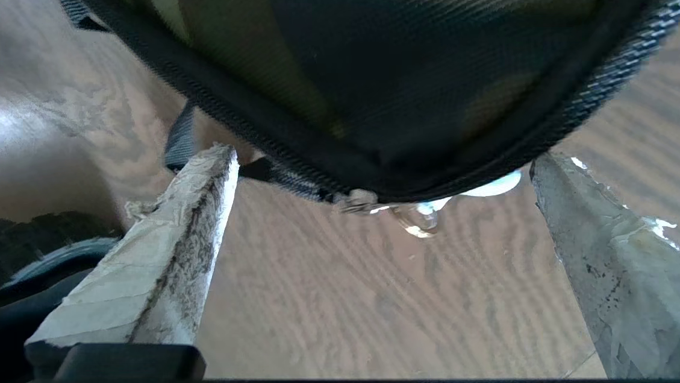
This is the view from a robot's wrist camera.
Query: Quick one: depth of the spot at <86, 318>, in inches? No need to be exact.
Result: 3 in
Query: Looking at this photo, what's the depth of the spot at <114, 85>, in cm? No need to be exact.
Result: 41 cm
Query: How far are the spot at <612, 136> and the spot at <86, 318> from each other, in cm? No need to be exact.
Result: 23 cm
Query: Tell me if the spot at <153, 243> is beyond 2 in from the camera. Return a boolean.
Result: True
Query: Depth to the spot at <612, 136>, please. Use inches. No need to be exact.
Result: 8 in
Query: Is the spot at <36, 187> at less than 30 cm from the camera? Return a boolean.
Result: False
